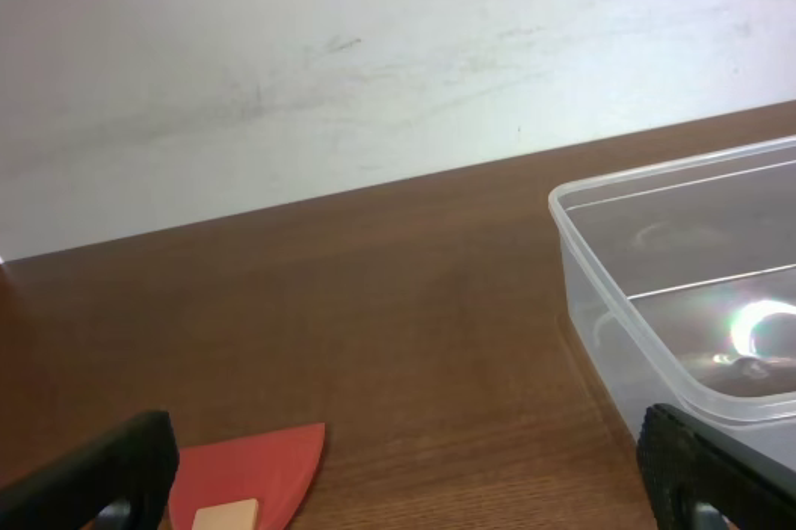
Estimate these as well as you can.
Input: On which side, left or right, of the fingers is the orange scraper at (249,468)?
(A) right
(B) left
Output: B
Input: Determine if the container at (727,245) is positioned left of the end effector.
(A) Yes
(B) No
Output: B
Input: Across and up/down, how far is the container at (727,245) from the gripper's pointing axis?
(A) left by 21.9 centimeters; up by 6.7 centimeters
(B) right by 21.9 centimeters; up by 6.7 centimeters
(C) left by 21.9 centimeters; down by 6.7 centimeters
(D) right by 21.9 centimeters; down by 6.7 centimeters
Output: D
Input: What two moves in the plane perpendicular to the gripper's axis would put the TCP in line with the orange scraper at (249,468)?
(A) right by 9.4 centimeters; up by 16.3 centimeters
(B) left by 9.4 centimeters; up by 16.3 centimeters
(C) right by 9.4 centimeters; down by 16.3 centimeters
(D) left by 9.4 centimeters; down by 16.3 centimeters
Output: D
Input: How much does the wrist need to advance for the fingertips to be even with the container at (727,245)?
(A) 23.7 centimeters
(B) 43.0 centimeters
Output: A
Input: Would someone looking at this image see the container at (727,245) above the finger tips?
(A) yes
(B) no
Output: A
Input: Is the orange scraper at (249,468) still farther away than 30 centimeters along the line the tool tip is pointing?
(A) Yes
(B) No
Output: B
